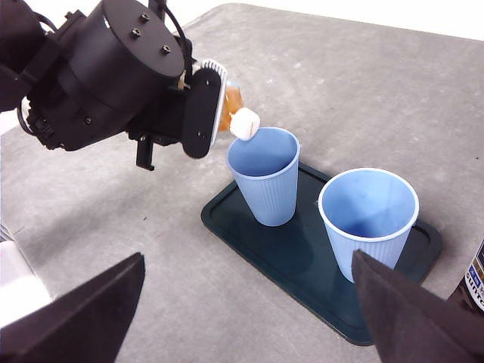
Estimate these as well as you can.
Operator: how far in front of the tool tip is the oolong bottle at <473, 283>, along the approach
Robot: Approximately 3.6 inches.
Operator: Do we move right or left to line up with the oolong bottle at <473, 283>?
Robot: Right, I think.
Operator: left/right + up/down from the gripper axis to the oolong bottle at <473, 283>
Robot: The gripper should go 6.2 inches to the right and 3.2 inches down.
